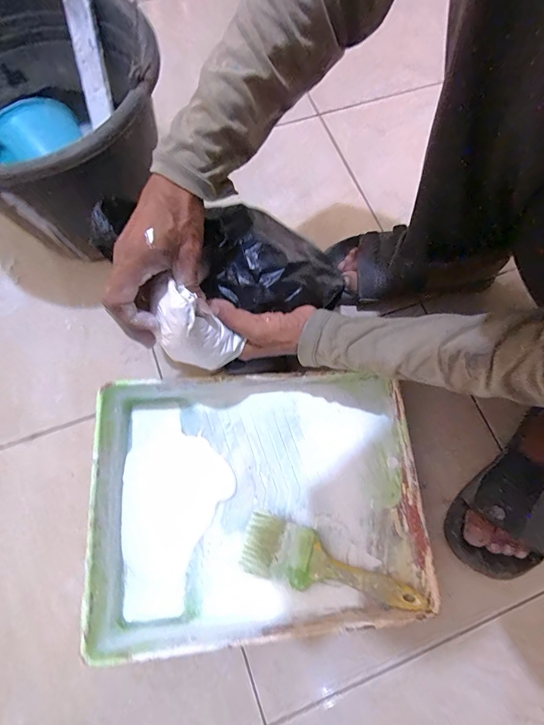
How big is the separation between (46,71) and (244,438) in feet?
1.96

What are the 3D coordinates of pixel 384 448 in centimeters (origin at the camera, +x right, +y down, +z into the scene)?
(13.9, 10.7, 43.4)

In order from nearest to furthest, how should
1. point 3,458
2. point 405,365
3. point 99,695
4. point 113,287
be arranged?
1. point 113,287
2. point 405,365
3. point 99,695
4. point 3,458

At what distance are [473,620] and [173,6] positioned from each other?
1.16m

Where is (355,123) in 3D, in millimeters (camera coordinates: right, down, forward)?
(151, -433, 644)

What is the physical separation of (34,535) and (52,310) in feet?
0.99

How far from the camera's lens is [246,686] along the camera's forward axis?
0.39m

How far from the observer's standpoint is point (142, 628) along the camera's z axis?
37.9cm

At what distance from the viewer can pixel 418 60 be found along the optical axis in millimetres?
646

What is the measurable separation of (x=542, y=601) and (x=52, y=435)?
65.1cm

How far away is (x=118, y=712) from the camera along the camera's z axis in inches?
15.03

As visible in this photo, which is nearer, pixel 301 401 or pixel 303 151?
pixel 301 401

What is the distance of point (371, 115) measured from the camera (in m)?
0.65

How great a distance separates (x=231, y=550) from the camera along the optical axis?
1.357 feet

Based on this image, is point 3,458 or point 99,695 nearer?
point 99,695

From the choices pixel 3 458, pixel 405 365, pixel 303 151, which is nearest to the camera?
pixel 405 365

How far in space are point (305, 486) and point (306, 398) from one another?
0.11 metres

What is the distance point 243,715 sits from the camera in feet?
1.25

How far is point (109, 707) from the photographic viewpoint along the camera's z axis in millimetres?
382

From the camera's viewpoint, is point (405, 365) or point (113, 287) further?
point (405, 365)

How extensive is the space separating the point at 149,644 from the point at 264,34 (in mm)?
543

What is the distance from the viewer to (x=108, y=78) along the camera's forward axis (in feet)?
1.56

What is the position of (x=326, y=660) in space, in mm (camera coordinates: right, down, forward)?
(63, 343, 401)
